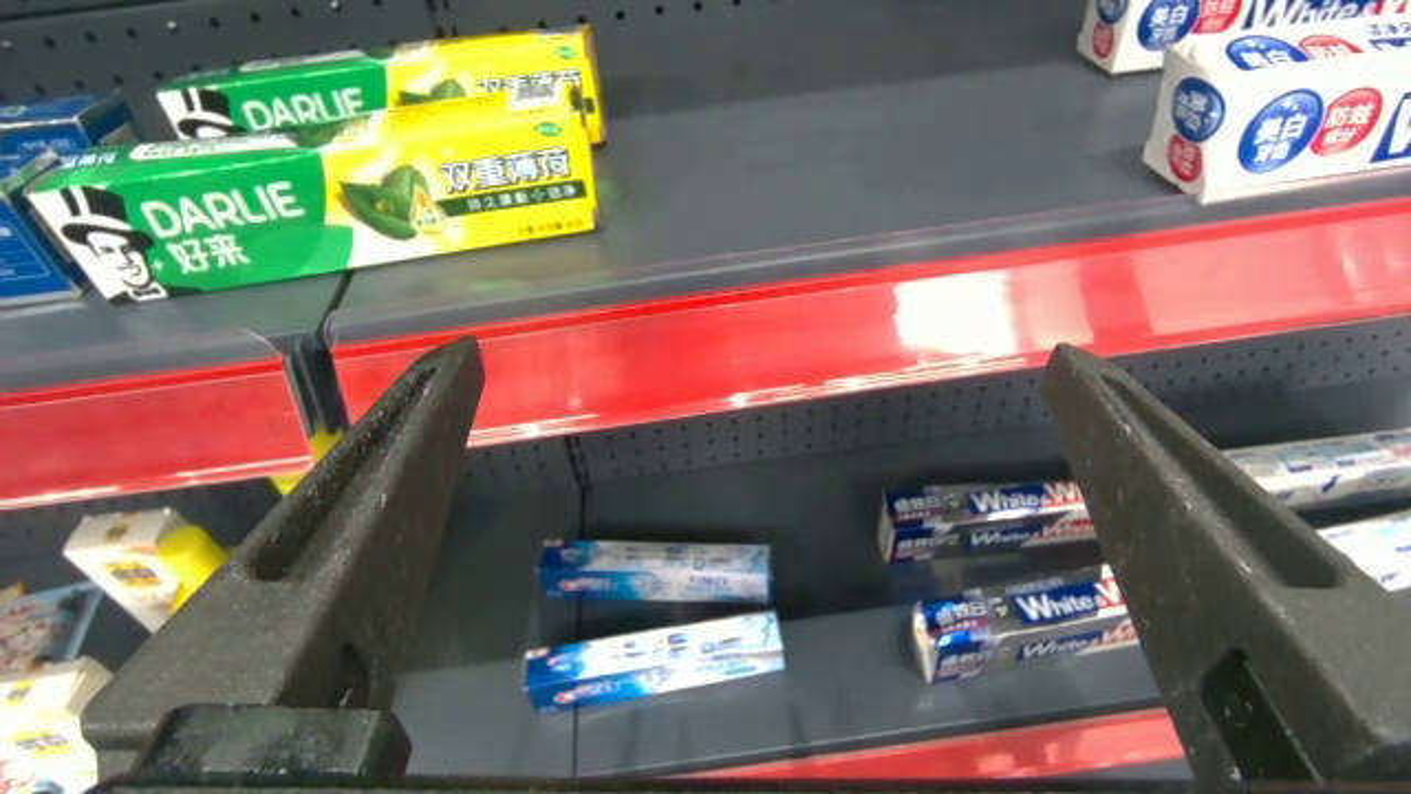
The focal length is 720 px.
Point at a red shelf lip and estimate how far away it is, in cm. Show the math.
Position in the image: (644, 362)
Endpoints: (871, 271), (887, 384)
Apparent size = √((887 − 871)² + (384 − 271)²) = 114 px
Real size ≈ 4.0 cm
Distance = focal length × real size ÷ apparent size = 720 × 4.0 ÷ 114 = 25.3 cm
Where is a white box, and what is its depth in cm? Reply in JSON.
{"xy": [1282, 109], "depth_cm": 23.3}
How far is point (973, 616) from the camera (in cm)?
52.4
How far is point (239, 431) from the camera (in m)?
0.241
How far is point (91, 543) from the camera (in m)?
0.512
